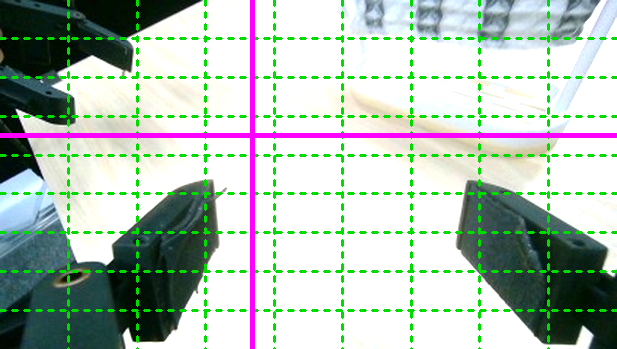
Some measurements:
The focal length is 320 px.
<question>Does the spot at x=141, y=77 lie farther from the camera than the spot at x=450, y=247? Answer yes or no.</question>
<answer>Yes.</answer>
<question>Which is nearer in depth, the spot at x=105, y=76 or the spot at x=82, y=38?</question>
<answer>The spot at x=82, y=38.</answer>
